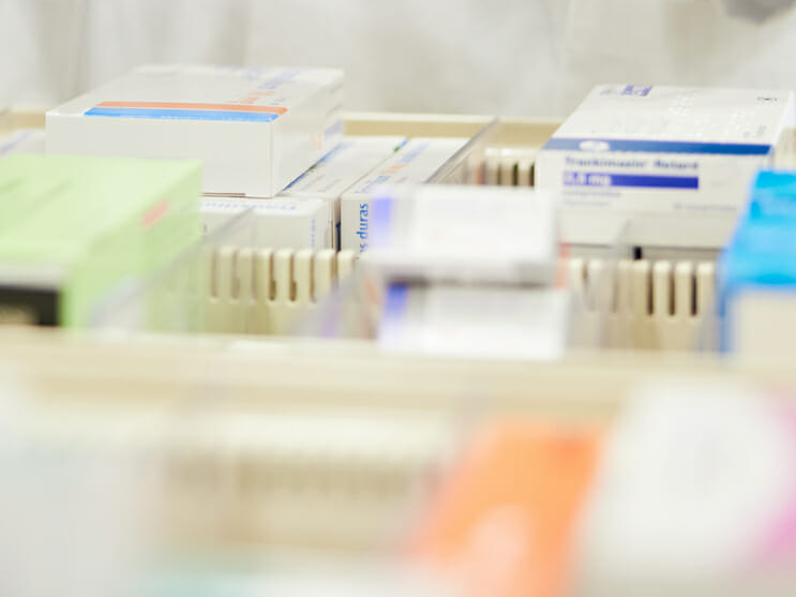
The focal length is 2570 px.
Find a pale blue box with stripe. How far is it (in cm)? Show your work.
Pixel: (209, 121)
Edge pixels: (45, 119), (341, 124)
Size in pixels = √((341 − 45)² + (124 − 119)²) = 296 px
Physical size ≈ 9.2 cm
Distance from the camera = focal length × physical size / size in pixels = 2570 × 9.2 / 296 = 79.9 cm
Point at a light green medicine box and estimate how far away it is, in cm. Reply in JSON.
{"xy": [29, 240], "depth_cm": 66.5}
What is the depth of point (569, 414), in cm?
59.8
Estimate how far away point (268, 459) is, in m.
0.600
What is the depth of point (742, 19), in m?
1.022
